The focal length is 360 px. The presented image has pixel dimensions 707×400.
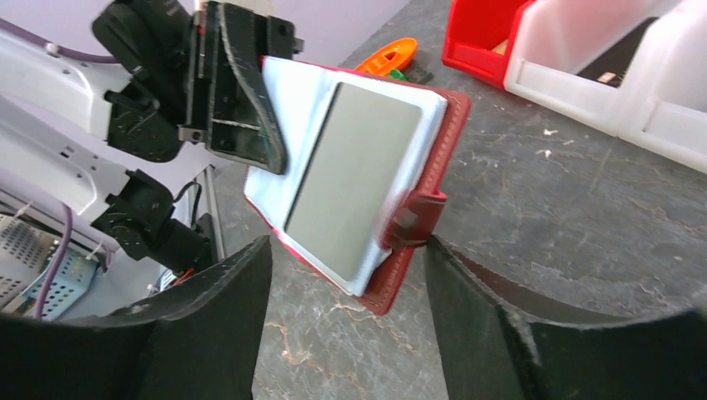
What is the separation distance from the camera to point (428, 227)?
0.158 metres

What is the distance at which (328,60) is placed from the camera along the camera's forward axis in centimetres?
78.2

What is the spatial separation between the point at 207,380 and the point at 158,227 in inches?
17.41

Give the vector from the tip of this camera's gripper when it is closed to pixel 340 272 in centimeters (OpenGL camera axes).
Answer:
(-0.4, -1.7, -2.4)

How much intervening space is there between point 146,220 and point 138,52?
0.226 metres

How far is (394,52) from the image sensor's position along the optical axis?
0.538 m

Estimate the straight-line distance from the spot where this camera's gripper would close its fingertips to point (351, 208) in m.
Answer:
0.026

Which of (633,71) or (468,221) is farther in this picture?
(468,221)

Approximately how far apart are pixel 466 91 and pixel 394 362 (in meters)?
0.309

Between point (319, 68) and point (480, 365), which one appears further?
point (319, 68)

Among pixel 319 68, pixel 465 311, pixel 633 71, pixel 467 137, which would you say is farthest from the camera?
pixel 467 137

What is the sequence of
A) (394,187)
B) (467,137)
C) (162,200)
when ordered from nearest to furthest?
(394,187) → (467,137) → (162,200)

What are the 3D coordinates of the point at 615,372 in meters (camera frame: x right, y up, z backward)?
(0.034, -0.022, -0.047)

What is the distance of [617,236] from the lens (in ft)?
0.751

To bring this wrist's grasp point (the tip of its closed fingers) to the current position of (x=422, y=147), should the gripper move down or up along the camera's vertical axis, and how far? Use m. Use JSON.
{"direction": "up", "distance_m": 0.040}

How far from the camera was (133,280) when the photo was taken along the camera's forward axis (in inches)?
24.80

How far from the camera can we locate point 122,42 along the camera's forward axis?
11.18 inches

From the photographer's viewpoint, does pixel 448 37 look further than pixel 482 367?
Yes

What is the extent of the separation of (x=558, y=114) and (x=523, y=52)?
0.064m

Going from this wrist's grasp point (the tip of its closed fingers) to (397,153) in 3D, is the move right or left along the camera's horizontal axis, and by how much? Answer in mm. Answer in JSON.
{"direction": "right", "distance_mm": 22}

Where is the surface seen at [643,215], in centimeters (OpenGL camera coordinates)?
(18.6, -0.9, -22.8)

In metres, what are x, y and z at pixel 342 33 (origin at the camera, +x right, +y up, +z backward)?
(-0.020, 0.358, -0.768)

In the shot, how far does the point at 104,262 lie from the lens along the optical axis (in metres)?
0.753

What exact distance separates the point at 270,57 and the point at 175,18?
122 millimetres

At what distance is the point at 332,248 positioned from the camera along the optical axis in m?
0.177

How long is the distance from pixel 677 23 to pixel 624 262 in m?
0.142

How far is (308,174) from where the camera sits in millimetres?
192
